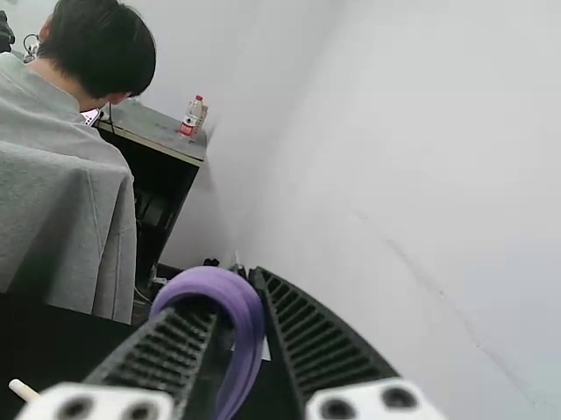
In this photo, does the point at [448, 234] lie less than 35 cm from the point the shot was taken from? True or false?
False.
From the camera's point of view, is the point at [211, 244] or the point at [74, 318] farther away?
The point at [211, 244].
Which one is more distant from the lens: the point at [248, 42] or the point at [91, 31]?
The point at [248, 42].
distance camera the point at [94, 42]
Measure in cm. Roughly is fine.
66 cm.
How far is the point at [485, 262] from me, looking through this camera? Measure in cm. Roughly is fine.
61 cm.
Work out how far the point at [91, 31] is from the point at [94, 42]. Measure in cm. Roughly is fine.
2 cm.
